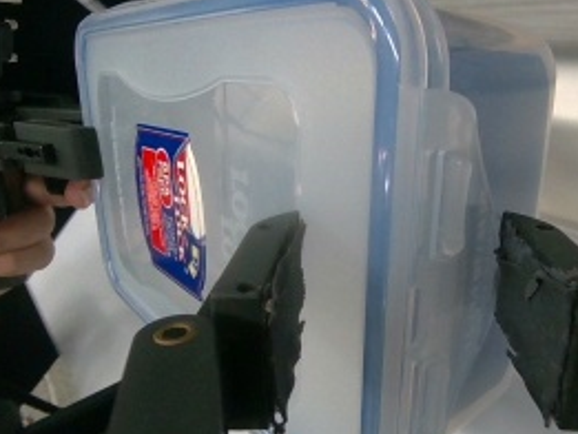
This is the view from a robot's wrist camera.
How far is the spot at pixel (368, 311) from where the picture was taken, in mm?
Roughly 88 millimeters.
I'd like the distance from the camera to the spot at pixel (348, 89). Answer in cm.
Roughly 8.7 centimeters.
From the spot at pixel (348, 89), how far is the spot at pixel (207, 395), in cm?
Roughly 5.7 centimeters.
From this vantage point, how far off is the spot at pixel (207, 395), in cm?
Roughly 5.7 centimeters.
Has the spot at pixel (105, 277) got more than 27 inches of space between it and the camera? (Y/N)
N.
